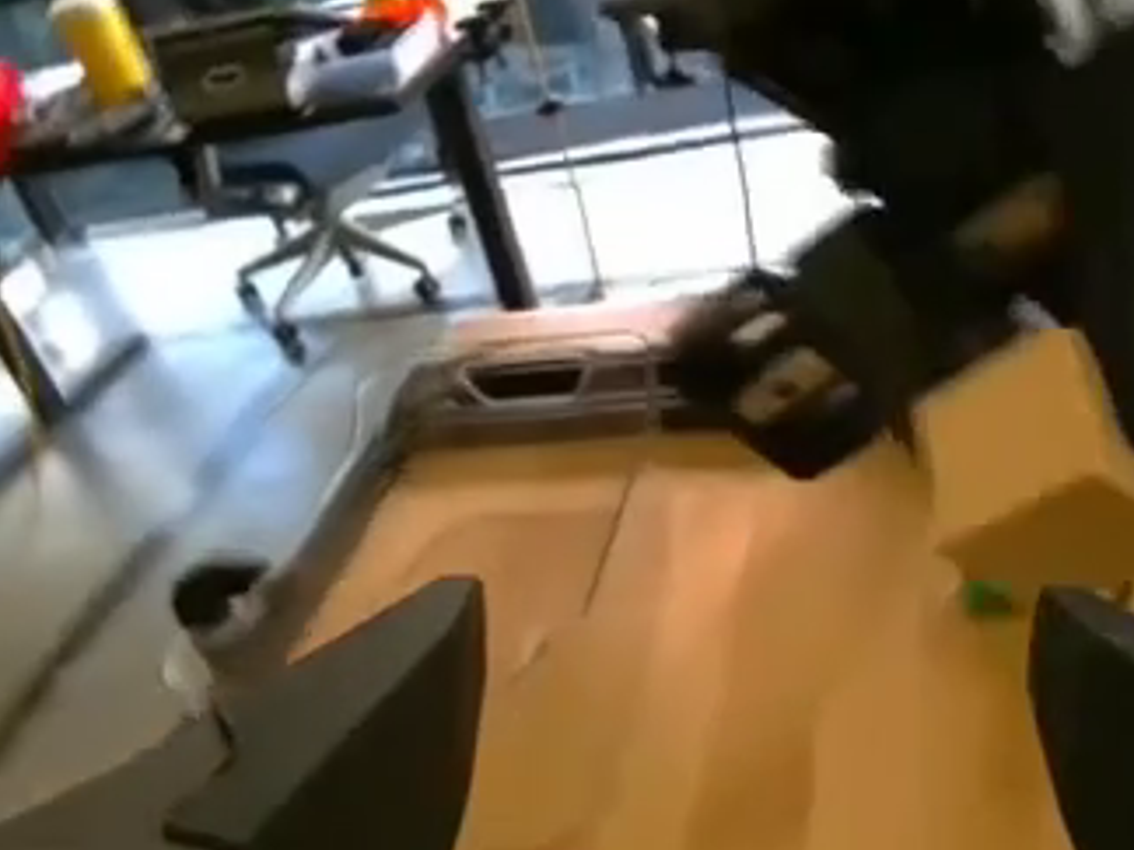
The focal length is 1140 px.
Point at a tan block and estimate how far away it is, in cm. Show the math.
Location: (1055, 515)
Edges: (935, 535), (1117, 437)
Size in the image = sqrt((1117 - 935)^2 + (535 - 437)^2) = 207 px
Actual size: about 3.3 cm
Depth = focal length * actual size / size in the image = 1140 * 3.3 / 207 = 18.2 cm
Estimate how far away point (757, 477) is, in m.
0.663
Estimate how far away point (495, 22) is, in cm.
228.0
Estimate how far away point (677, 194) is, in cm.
310.4
